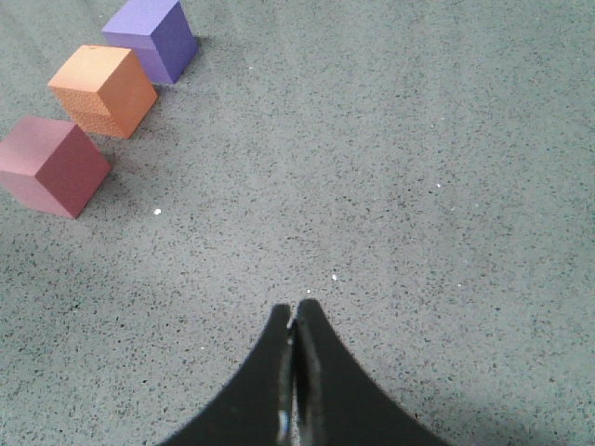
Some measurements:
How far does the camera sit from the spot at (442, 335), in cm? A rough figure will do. Looks like 29 cm.
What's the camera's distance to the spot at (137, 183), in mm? About 414 mm from the camera.
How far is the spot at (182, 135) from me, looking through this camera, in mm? Maybe 441 mm.
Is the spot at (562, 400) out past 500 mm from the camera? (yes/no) No
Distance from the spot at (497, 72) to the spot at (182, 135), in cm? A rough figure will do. Best guess: 30 cm.
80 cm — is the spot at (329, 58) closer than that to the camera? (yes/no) Yes
